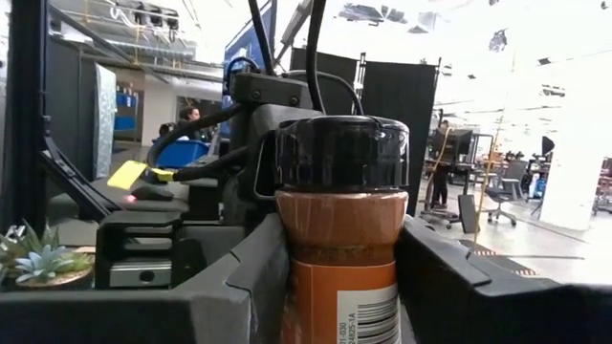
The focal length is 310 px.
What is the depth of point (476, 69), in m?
4.414
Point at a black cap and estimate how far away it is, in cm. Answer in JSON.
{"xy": [340, 152], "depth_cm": 8.6}
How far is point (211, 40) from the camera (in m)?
4.805
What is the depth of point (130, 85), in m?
4.993
